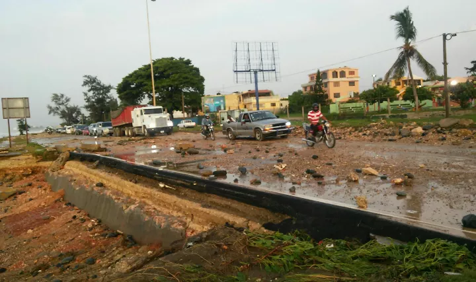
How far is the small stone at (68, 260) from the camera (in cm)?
635.4
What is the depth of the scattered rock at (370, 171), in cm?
804.7
